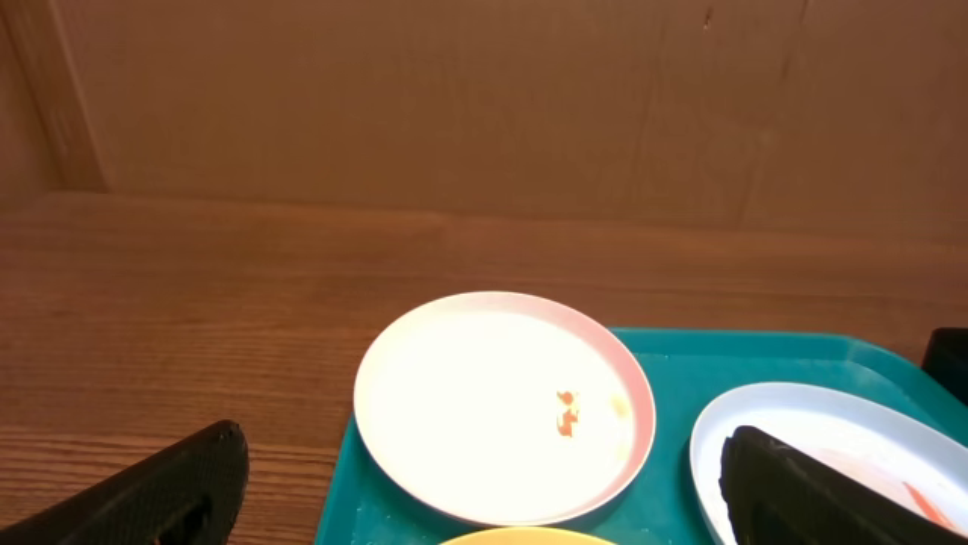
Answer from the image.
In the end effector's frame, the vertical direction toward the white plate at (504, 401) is down.
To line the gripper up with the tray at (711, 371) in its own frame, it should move 17.4 cm to the right and 16.1 cm down.
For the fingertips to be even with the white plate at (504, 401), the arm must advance 18.5 cm.
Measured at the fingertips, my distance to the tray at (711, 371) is 33.5 cm.
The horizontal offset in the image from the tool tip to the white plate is 1.2 cm to the right.
